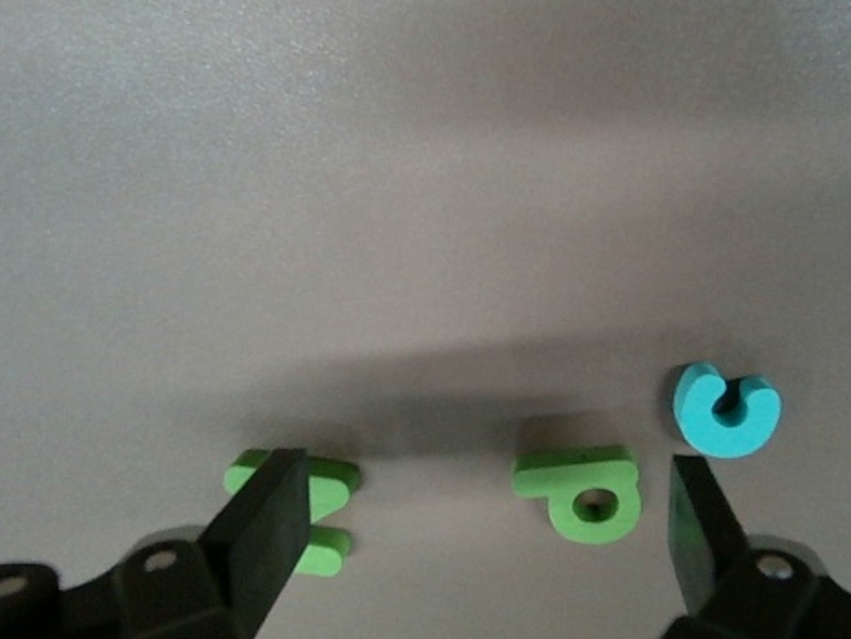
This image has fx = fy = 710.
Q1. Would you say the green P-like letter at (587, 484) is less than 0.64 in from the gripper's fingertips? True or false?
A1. false

